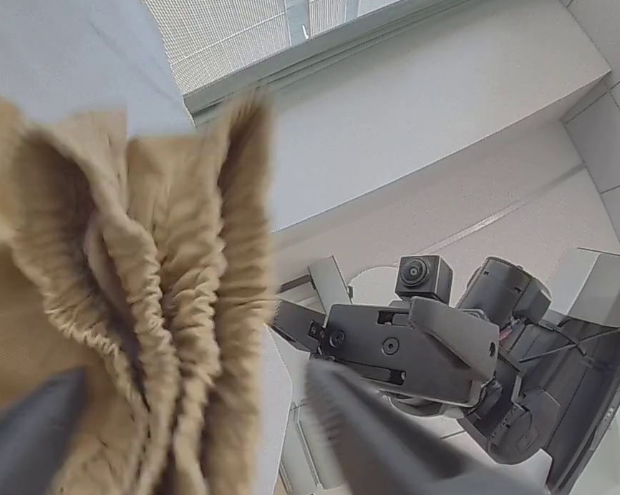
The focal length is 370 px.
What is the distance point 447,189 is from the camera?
2.681m

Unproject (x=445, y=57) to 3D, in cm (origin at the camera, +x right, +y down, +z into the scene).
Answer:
(84.5, -104.7, 201.6)

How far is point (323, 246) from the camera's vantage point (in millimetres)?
2622

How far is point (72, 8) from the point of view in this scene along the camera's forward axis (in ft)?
1.180

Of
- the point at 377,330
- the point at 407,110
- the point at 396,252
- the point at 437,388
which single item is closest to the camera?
the point at 437,388

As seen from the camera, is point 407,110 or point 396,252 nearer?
point 407,110

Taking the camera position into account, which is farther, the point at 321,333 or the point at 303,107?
the point at 303,107

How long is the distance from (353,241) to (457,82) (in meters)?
1.207

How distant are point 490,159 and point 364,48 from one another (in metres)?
1.332

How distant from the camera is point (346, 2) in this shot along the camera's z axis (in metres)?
1.813

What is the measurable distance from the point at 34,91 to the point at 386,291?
8.439 ft

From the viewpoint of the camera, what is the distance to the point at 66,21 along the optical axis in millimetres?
334

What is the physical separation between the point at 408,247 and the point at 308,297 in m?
0.787

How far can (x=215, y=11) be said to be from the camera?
141.9cm

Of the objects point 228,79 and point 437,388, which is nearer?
point 437,388

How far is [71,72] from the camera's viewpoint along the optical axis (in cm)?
30.9

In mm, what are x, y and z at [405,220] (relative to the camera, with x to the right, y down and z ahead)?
(669, -174, 2665)

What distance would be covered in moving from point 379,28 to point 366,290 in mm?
1664

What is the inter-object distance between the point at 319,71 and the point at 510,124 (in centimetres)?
115.1

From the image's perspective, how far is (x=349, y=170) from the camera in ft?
6.565

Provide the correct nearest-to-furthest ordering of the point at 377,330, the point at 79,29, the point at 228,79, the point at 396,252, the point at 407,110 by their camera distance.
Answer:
the point at 377,330, the point at 79,29, the point at 228,79, the point at 407,110, the point at 396,252

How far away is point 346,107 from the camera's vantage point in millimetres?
1989

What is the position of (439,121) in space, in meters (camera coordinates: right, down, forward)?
(0.746, -0.660, 2.022)
